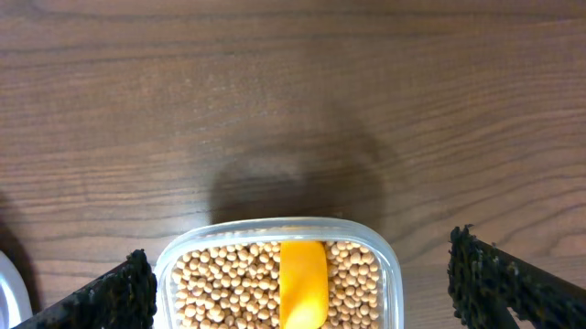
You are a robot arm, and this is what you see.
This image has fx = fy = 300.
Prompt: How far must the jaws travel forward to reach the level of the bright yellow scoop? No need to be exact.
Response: approximately 7 cm

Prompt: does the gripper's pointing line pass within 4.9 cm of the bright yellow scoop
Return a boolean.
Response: false

